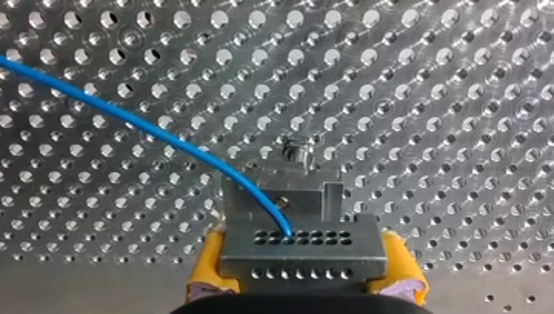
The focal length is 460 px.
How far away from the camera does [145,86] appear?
27.5 centimetres

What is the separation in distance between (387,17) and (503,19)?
2.35 inches

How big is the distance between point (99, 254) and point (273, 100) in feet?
0.590

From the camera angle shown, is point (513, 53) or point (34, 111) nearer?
point (513, 53)

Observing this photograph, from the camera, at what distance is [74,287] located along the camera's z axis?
14.26 inches

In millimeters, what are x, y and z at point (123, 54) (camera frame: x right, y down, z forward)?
(-87, -58, 271)

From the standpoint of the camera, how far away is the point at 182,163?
0.299 meters

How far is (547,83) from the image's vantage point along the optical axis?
0.251 meters

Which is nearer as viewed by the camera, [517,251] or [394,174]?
[394,174]

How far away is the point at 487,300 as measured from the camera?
332 mm

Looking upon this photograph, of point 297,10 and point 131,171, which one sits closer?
point 297,10

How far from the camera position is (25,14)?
10.31 inches

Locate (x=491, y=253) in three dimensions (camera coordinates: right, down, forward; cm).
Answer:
(14.7, 6.6, 31.0)

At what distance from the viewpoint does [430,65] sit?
0.829 feet

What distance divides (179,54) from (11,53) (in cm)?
9.6

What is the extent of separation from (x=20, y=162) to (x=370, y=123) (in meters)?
0.225

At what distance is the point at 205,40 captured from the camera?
261 millimetres

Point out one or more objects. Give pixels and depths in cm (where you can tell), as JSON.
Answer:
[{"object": "blue cable", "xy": [131, 120]}, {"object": "metal holder", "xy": [280, 193], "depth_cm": 14.0}, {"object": "metal connector", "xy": [300, 247], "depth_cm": 12.4}]
